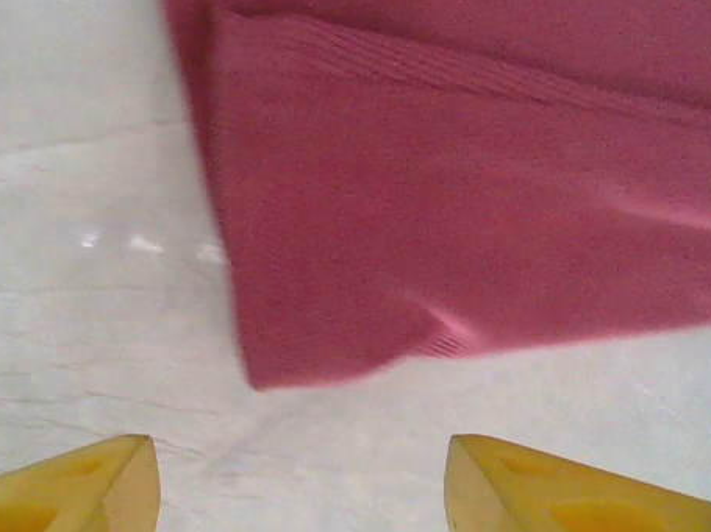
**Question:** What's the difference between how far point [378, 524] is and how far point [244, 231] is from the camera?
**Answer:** approximately 2.4 in

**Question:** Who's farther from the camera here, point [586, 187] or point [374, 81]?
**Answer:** point [586, 187]

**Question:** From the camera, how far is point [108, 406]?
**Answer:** approximately 6.6 in

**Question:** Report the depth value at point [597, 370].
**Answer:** approximately 7.2 in

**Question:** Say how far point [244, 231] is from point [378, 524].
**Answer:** approximately 4.5 in

